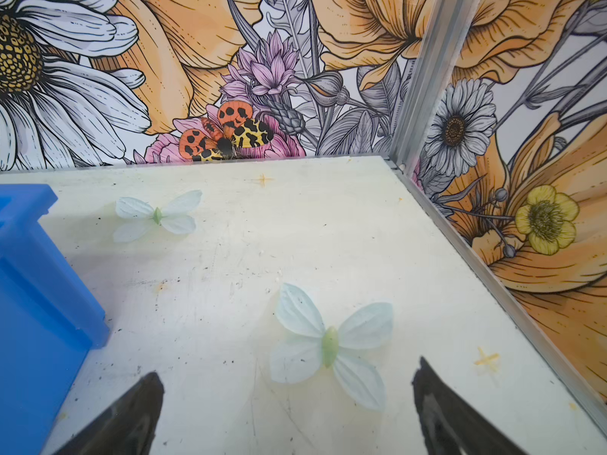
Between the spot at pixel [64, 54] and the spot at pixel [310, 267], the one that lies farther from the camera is the spot at pixel [64, 54].
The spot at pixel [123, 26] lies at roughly 12 inches from the camera.
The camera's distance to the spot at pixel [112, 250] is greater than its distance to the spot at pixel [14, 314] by 5 inches.
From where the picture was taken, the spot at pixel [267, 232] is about 11 inches away.
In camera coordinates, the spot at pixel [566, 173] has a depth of 10 inches.
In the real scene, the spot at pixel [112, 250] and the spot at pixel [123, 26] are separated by 10 inches, point to point.
